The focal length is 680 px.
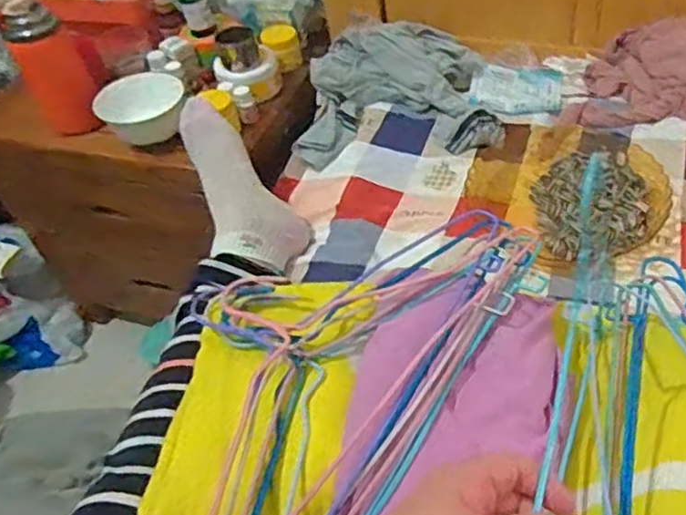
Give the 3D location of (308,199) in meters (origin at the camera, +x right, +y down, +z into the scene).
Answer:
(-0.043, -0.078, 0.934)

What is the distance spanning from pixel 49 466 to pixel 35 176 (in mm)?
539

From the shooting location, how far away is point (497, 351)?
55.0 cm

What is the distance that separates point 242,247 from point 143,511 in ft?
1.191

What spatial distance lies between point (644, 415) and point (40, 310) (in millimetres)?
1264

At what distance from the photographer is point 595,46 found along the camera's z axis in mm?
1046

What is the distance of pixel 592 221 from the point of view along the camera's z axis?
32.89 inches

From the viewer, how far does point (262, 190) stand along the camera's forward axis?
869mm

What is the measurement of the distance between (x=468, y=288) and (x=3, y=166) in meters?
1.017

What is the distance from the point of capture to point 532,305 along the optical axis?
1.923 feet

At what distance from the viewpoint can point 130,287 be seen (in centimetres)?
149.6

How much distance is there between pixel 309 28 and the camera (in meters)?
1.185

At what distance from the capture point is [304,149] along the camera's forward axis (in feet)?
3.175

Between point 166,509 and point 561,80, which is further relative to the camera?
point 561,80

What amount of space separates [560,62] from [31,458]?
1.180 meters

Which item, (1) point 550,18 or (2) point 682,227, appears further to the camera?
(1) point 550,18

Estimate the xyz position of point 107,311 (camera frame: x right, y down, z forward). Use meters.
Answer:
(-0.478, 0.112, 1.505)

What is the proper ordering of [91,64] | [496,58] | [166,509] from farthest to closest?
[91,64] → [496,58] → [166,509]

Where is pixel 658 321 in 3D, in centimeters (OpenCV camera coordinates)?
(27.3, 5.5, 55.4)

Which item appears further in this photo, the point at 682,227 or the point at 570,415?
the point at 682,227

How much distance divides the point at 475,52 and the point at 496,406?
0.727 metres

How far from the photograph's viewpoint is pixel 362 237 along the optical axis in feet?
2.928

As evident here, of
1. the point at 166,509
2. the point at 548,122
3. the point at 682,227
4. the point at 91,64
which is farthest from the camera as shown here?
the point at 91,64
